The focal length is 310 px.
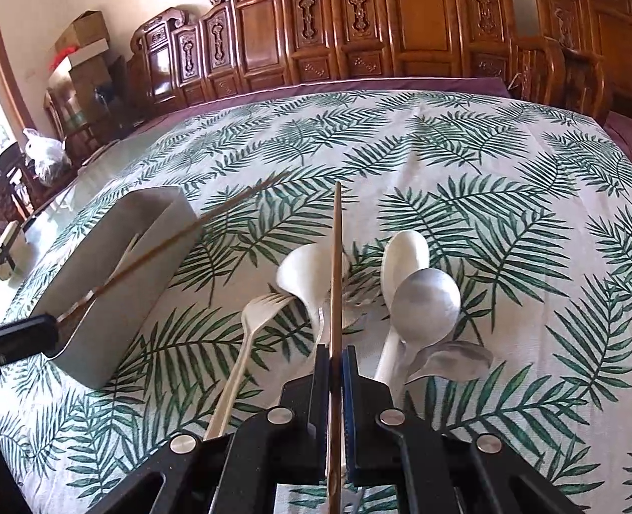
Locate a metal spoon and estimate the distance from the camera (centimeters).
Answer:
(430, 302), 17.3 centimeters

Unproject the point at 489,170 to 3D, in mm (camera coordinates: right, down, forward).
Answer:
(185, -97, 287)

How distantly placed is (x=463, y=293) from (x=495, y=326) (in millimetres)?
33

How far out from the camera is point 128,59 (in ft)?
4.678

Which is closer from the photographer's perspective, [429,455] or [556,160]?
[429,455]

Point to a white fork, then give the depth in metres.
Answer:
(249,343), 0.199 metres

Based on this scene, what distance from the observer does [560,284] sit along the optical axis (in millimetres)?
175

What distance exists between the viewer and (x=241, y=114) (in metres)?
0.605

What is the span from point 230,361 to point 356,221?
0.508ft

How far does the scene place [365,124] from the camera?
0.421 m

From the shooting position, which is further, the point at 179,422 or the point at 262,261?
the point at 262,261

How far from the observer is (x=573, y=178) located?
25.6 cm

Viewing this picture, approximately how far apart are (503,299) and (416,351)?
0.241 ft

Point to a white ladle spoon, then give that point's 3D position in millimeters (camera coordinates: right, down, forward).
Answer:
(307,272), at (-6, 10, 202)

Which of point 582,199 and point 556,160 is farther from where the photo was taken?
point 556,160

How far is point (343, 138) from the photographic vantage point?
0.397 m

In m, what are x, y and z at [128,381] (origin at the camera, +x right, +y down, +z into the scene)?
(-0.151, 0.095, 0.198)

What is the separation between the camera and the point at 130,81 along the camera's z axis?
1.513 meters

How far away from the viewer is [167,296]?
0.256 meters

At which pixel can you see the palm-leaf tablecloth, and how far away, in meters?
(513, 181), 0.266 meters
